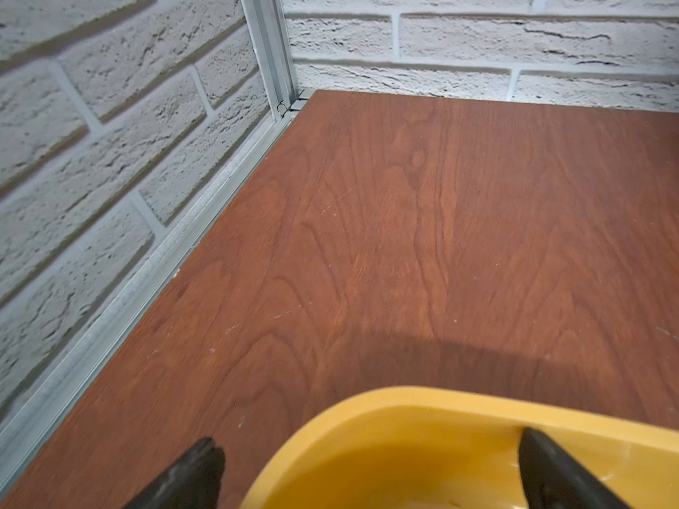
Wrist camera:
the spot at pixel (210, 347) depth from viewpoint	19.6 centimeters
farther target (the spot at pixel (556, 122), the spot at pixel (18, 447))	the spot at pixel (556, 122)
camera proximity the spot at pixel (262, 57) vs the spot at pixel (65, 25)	the spot at pixel (65, 25)
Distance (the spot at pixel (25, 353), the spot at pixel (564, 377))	33.2 centimeters
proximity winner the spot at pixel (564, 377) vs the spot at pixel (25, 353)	the spot at pixel (564, 377)
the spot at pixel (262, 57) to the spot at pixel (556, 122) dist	33.6 centimeters
